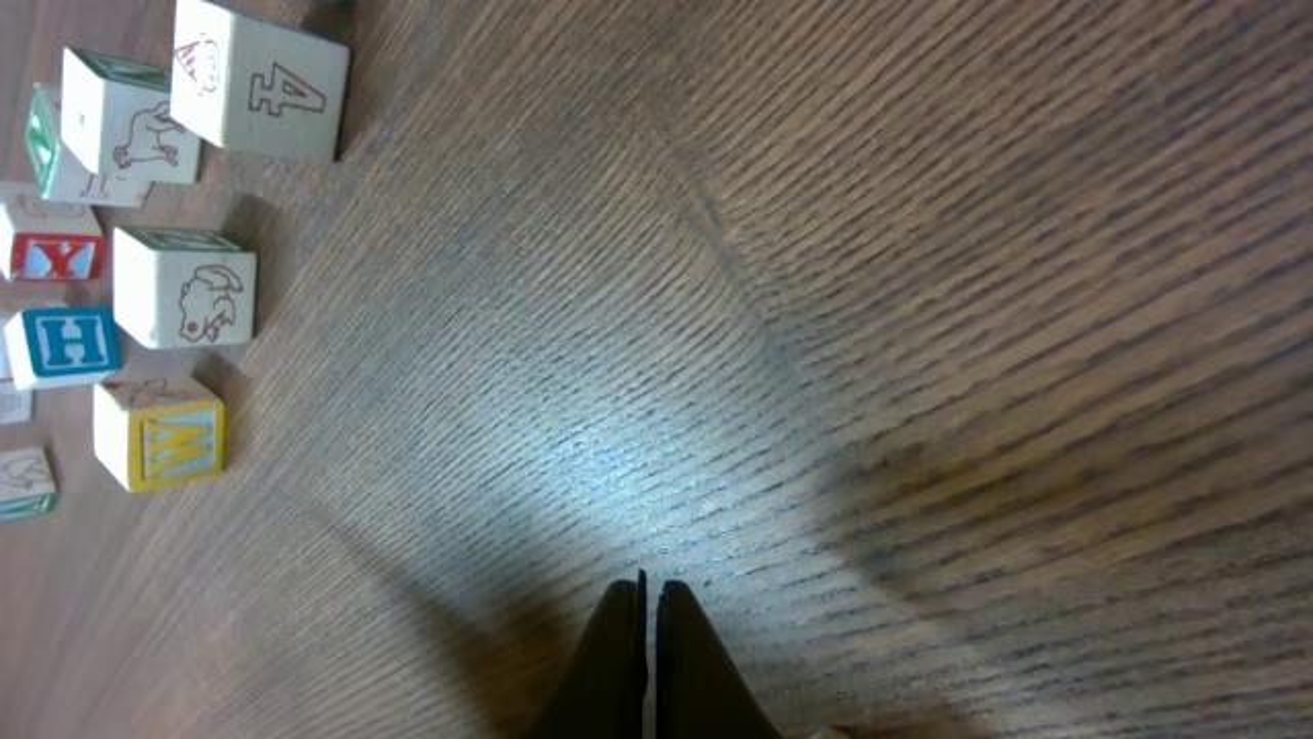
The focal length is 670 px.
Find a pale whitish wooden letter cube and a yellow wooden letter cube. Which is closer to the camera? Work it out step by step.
Pale whitish wooden letter cube: at (257, 70), depth ≈ 15.6 cm
Yellow wooden letter cube: at (156, 413), depth ≈ 22.1 cm
Comparison: 15.6 < 22.1
Closer: pale whitish wooden letter cube
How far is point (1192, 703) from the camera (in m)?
0.084
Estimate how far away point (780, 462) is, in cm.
11.3
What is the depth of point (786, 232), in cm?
10.8
